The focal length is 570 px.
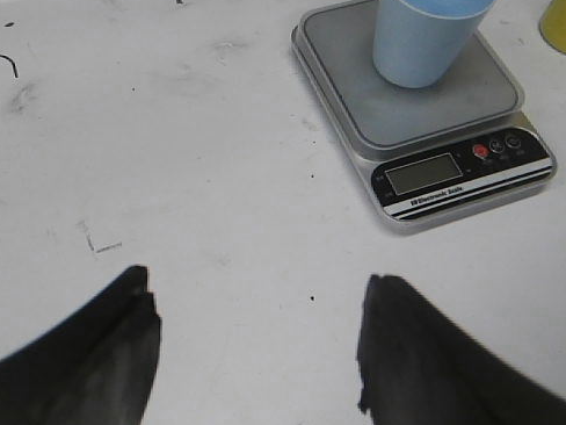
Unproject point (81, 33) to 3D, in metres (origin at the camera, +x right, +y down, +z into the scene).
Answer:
(-0.172, -0.153, 0.478)

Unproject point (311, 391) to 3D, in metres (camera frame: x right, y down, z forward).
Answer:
(0.017, 0.109, 0.356)

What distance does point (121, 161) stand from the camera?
1.384 ft

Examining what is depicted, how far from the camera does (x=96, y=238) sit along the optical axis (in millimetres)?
392

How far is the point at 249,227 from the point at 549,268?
8.37 inches

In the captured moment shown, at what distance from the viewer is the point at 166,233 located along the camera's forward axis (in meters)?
0.40

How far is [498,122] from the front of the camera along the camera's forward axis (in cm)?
43.6

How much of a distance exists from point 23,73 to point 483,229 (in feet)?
1.24

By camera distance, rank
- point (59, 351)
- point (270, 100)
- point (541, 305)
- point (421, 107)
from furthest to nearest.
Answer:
point (270, 100)
point (421, 107)
point (541, 305)
point (59, 351)

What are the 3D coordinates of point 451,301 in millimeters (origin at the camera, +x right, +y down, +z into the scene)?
(114, 60, 392)

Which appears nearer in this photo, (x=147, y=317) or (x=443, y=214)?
(x=147, y=317)

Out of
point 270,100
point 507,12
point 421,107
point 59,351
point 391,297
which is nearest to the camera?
point 59,351

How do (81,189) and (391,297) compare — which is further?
(81,189)

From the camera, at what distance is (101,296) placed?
0.337 feet

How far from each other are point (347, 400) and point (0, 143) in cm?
30.6

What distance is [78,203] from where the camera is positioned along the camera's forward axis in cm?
40.3

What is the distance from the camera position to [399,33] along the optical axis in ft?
1.24

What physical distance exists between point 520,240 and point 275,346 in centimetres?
19.4

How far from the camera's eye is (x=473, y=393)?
0.256 feet

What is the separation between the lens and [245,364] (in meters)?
0.36

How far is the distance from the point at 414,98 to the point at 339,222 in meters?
0.11

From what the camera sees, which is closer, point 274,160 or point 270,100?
point 274,160
